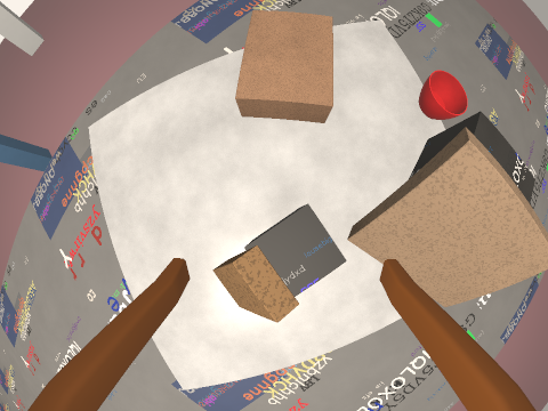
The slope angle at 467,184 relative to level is 58 deg.
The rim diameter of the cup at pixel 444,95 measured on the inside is 6 cm.
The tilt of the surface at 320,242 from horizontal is 0 deg.
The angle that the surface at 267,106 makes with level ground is 90 deg.
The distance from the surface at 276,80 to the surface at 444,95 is 21 cm.
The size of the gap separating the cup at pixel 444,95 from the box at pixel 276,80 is 11 cm.
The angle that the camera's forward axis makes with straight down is 3 deg.
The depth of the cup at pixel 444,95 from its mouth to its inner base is 4 cm.
